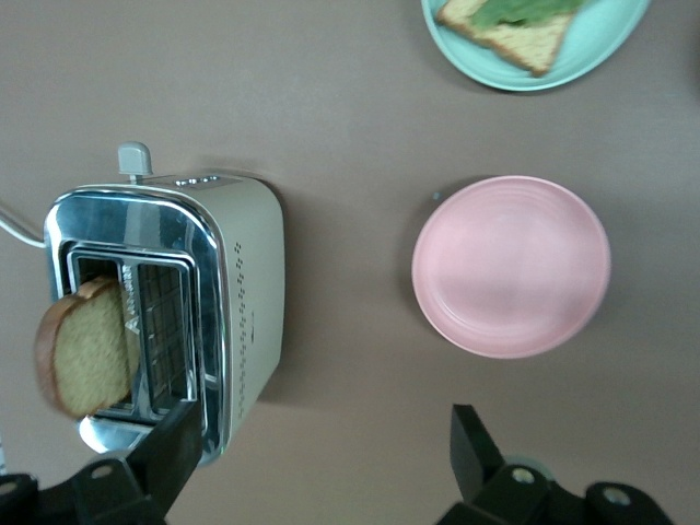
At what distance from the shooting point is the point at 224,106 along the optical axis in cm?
45.8

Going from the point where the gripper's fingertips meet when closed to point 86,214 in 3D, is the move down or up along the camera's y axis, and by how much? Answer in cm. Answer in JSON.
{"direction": "up", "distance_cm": 10.2}

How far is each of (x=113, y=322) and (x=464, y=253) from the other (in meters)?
0.345

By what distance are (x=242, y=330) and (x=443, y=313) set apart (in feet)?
0.750

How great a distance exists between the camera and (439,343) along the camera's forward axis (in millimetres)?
498

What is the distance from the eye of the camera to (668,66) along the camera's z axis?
0.394m

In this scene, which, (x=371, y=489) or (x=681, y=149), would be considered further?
(x=371, y=489)

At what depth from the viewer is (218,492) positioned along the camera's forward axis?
60.2 cm

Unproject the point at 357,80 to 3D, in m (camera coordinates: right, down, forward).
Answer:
(0.004, -0.192, 0.433)

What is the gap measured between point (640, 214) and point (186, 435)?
46.9cm

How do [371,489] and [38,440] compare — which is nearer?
[371,489]

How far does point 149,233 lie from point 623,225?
0.451 meters

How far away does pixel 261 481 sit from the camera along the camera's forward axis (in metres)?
0.586

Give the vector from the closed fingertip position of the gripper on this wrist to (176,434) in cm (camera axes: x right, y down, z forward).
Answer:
(-4.4, -1.0, -3.4)

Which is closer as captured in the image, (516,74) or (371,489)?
(516,74)

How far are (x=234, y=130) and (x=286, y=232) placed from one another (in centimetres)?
12.4

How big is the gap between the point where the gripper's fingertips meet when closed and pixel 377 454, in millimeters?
426

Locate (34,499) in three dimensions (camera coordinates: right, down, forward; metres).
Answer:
(-0.075, 0.054, 0.099)

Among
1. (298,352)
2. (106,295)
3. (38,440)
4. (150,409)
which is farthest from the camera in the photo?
(38,440)

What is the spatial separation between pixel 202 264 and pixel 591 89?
394mm

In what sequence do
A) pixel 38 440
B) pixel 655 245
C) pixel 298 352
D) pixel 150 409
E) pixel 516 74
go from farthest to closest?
pixel 38 440, pixel 298 352, pixel 655 245, pixel 516 74, pixel 150 409

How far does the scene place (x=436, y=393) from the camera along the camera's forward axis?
51.5 centimetres

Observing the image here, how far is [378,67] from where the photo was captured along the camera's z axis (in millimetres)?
427

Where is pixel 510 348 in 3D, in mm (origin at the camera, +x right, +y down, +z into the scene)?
(176, 91, 475)

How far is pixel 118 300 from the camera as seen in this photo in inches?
13.57

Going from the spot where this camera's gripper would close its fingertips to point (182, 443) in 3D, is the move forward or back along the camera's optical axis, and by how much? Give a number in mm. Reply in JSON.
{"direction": "back", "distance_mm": 30}

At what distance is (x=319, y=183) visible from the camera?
466 mm
